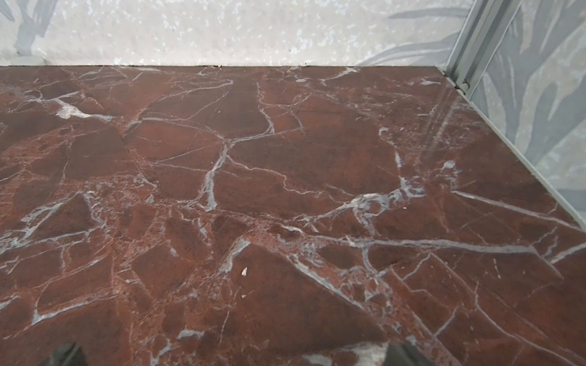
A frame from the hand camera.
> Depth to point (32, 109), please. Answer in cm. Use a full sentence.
The distance between the lens and point (32, 109) is 29.6cm.
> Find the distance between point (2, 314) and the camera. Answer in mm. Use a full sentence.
Point (2, 314) lies at roughly 163mm from the camera.
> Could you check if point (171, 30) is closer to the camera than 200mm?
No
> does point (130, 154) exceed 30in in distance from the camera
No
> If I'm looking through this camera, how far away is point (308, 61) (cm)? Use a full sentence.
The camera sees point (308, 61) at a depth of 46.1cm.
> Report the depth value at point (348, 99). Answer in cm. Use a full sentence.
Point (348, 99) is at a depth of 37.2cm.
